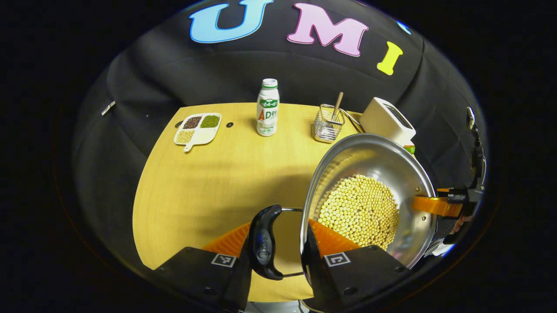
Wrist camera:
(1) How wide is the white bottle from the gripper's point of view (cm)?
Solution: 5.8 cm
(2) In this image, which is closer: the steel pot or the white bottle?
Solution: the steel pot
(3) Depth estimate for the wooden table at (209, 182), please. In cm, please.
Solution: 32.3 cm
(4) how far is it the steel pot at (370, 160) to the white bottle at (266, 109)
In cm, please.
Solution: 28.0 cm
